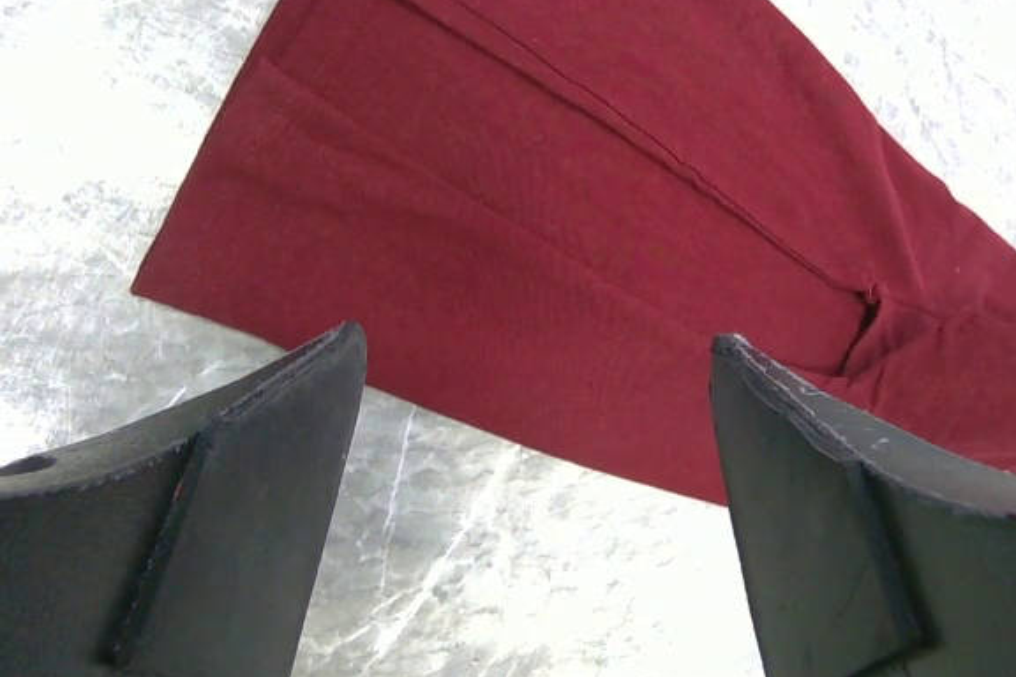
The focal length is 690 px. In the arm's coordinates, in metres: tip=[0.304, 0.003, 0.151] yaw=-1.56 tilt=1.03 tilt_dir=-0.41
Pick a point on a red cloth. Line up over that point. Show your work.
Red cloth: pixel (519, 136)
Spot straight below the gripper: (347, 314)
Gap right in the image ≈ 0.074 m
Gap up in the image ≈ 0.076 m
Image right, in the arm's axes = (cos(yaw), sin(yaw)) = (cos(-1.56), sin(-1.56)) = (0.011, -1.000)
Image up, in the arm's axes = (-sin(yaw), cos(yaw)) = (1.000, 0.011)
Move = gap right · image right + gap up · image up = 0.074 · (0.011, -1.000) + 0.076 · (1.000, 0.011) = (0.077, -0.073) m
Target = tip + move = (0.304, 0.003) + (0.077, -0.073) = (0.381, -0.070) m
Distance to move = √(0.077² + (-0.073)²) = 0.106 m
Lined up before the move (within 0.02 m)? 0.106 ≥ 0.02, so no
